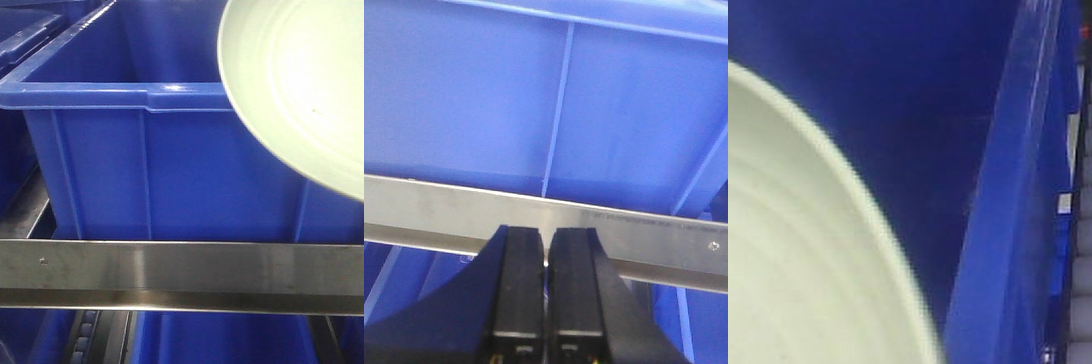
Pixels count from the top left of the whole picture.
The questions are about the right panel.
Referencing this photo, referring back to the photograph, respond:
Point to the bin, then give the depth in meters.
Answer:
(928, 85), 0.665 meters

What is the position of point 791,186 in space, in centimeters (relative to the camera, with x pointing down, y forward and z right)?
(0.1, 16.6, -2.4)

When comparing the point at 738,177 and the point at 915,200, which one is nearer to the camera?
the point at 738,177

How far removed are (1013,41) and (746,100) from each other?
0.826ft

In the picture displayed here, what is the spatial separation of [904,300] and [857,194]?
0.022 metres

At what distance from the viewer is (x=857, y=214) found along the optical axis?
14.6 cm

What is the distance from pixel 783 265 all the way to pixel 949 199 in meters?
0.431

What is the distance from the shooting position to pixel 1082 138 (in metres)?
0.618

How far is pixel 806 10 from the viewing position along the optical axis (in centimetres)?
64.2

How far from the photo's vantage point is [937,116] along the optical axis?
685 mm

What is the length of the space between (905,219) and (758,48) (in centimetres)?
19.3

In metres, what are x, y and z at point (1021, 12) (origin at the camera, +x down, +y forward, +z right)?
(-0.086, 0.419, 0.057)

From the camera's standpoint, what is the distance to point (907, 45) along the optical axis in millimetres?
645

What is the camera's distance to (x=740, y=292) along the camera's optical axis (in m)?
0.181

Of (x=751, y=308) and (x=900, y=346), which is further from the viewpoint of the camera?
(x=751, y=308)

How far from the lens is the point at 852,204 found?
0.145 metres

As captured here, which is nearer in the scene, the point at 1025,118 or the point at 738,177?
the point at 738,177

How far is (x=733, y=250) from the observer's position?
18.2 centimetres
